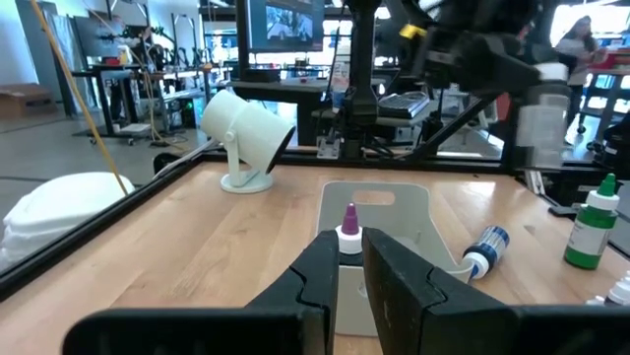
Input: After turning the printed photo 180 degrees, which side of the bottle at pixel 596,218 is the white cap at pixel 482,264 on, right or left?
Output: Right
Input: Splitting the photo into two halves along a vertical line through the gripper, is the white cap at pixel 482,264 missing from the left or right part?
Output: Left
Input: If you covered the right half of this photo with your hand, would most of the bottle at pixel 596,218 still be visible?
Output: No
